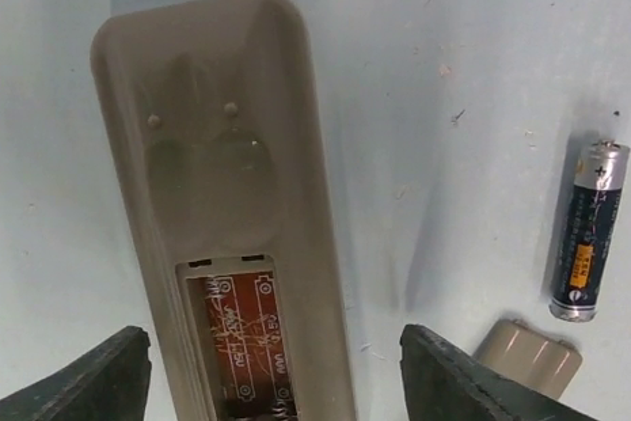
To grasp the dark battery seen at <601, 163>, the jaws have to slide right.
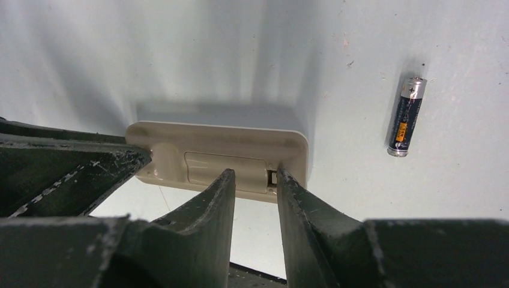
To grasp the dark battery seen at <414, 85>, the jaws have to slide right.
